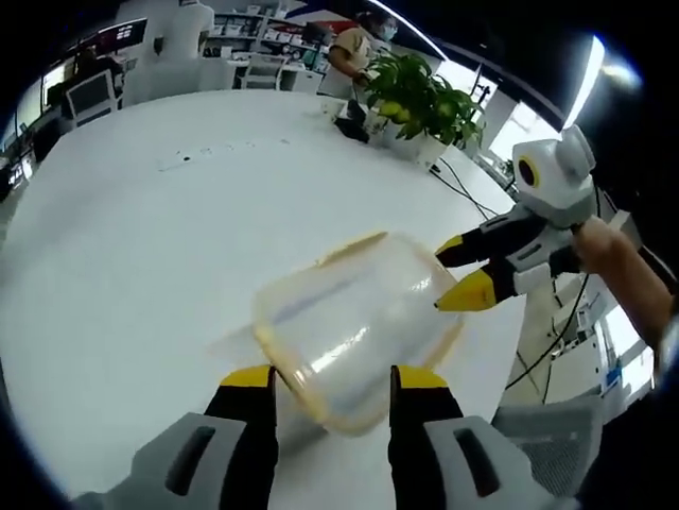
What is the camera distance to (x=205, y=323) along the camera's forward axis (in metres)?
0.166

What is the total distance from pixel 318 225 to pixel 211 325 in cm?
17.9

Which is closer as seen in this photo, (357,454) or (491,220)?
(357,454)

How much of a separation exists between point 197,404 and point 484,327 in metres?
0.377

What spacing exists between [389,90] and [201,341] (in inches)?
26.54

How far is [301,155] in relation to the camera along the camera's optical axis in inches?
15.55

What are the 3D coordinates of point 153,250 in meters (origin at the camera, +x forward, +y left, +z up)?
(0.182, 0.196, 0.013)

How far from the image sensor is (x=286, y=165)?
356 millimetres

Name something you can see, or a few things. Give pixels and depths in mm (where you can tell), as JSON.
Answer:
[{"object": "white round table", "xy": [138, 244]}, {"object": "potted plant", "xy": [424, 101], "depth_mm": 441}, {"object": "person", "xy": [355, 48]}, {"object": "yellow latch", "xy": [355, 247]}, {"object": "clear plastic food container", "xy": [355, 319]}]

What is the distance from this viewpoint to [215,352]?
156mm

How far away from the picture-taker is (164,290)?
16.6cm

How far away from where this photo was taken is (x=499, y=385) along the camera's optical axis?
227 mm

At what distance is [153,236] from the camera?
0.624 ft

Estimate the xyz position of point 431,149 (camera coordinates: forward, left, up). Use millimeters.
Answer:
(534, -269, 319)

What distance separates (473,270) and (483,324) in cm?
11.7

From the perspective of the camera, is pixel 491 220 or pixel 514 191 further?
pixel 514 191

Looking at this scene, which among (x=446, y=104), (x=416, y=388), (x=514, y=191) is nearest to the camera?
(x=416, y=388)

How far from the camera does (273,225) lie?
0.261m
